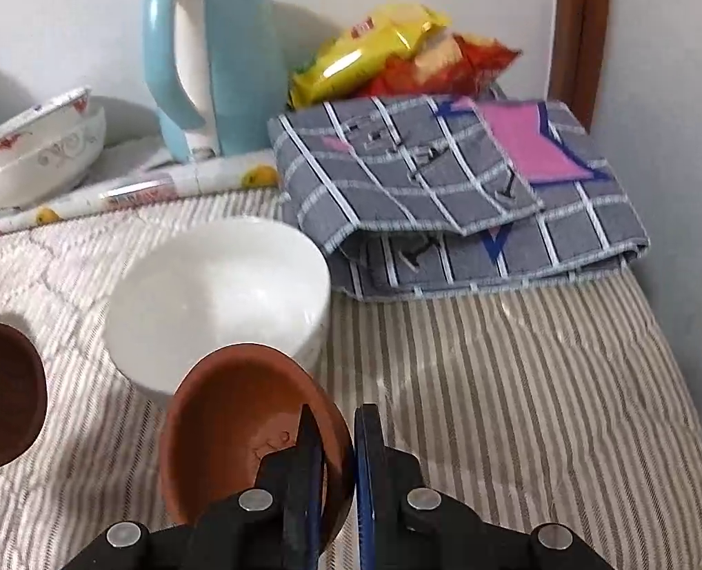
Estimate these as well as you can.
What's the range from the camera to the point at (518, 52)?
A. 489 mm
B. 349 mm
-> B
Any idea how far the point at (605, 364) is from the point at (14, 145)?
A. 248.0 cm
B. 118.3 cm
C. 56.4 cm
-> C
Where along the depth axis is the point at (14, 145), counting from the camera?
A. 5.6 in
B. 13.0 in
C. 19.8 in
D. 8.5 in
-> B
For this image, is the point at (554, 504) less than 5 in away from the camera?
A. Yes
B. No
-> B
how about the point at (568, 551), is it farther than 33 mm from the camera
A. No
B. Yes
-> B
